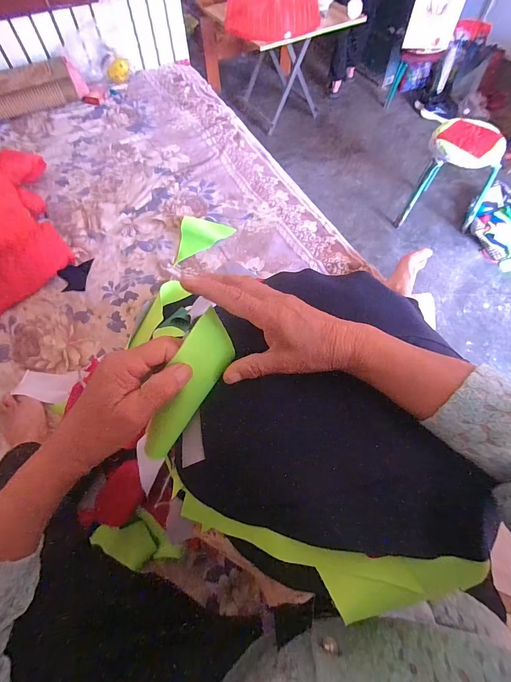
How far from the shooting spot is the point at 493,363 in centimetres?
136.7

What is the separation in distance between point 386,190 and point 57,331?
6.000 feet

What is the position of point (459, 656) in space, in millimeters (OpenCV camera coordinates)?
(142, 219, 218)

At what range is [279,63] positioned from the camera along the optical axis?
1.89 m

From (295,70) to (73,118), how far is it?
143.7 cm

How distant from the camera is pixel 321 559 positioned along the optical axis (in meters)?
0.25

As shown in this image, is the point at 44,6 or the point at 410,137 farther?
the point at 410,137

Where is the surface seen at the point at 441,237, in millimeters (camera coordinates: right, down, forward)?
(1020, -565, 1717)

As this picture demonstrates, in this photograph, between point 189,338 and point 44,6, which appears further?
point 44,6

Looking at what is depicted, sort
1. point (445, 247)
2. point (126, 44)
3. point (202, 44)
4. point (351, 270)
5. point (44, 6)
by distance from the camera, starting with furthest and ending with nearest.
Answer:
point (202, 44)
point (445, 247)
point (126, 44)
point (44, 6)
point (351, 270)

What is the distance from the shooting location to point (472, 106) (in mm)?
2048

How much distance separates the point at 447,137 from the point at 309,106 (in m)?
1.07

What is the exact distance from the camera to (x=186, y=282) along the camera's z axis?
255mm

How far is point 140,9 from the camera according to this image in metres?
1.13

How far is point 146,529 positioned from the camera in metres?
0.50

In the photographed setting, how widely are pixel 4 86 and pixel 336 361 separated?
4.847 feet

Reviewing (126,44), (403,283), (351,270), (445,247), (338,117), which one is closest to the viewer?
(403,283)

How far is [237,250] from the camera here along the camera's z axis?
83.2 cm

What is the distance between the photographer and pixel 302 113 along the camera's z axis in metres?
2.08

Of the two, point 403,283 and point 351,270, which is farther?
point 351,270

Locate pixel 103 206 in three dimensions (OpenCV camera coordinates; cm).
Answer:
(-43.1, -38.1, 89.1)

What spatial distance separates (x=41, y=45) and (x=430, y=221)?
6.147 ft

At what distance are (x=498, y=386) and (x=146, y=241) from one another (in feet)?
2.67
